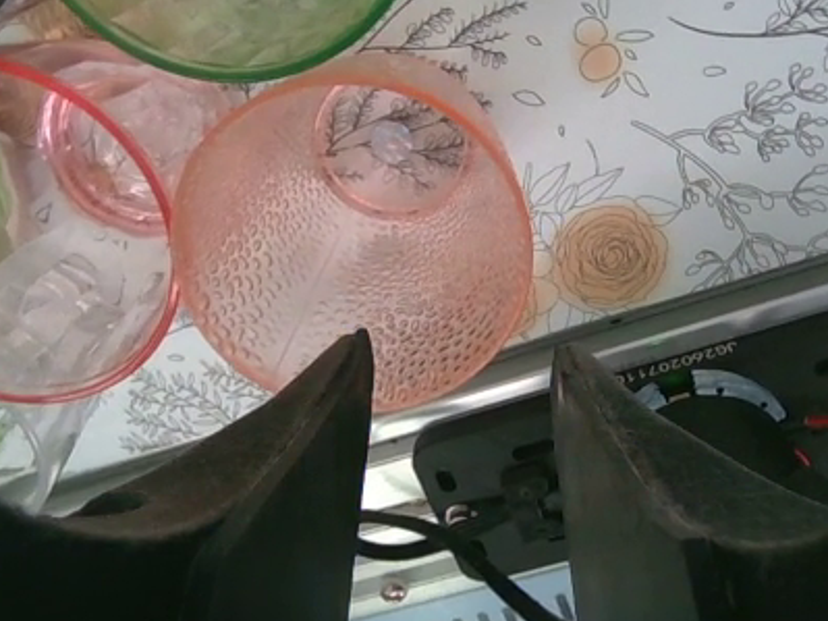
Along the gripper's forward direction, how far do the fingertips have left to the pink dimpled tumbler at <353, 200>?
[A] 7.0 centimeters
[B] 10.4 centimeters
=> B
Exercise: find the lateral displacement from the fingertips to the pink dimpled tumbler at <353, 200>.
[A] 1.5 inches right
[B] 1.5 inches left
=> B
